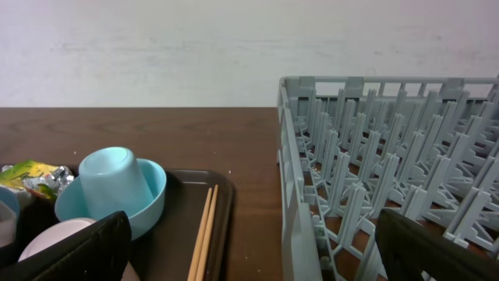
> How far ahead of your fingertips is the light-blue cup seen at <117, 191>, counting only the way the gripper faces? Answer in a sentence.
The remaining forward travel before the fingers are even with the light-blue cup seen at <117, 191> is 5.8 inches.
> Ignoring left-right and up-down, how far ahead of the fingers along the approach axis is the blue bowl seen at <72, 209>? Answer in a sentence.
The blue bowl seen at <72, 209> lies ahead of the gripper tips, along the gripper axis, by 6.0 inches.
> Can you confirm the blue bowl seen at <72, 209> lies to the right of the end effector?
no
> to reach the light-blue cup seen at <117, 191> do the jaws go right?
no
